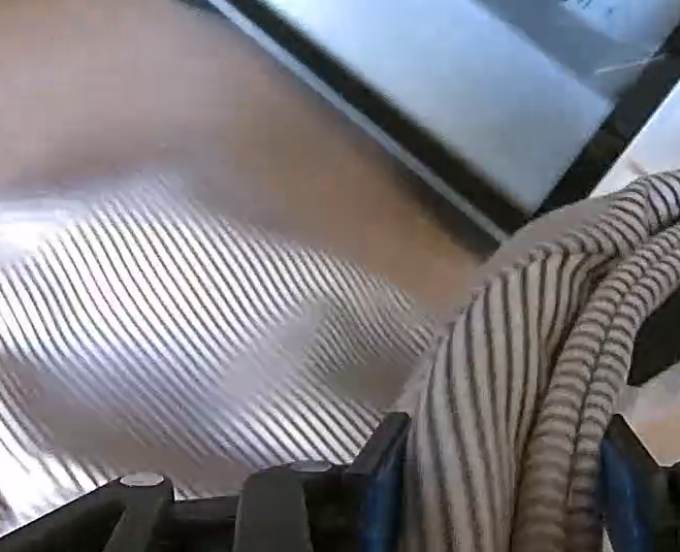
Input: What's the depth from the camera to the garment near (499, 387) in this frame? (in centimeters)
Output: around 12.4 cm
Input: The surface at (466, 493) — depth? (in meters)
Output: around 0.114 m
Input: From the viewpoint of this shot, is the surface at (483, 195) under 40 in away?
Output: yep
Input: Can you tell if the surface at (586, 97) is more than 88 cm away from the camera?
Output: nope
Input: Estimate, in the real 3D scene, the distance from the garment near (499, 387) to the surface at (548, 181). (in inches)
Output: around 12.2 in
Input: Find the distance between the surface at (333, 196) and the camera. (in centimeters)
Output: around 43.4 cm
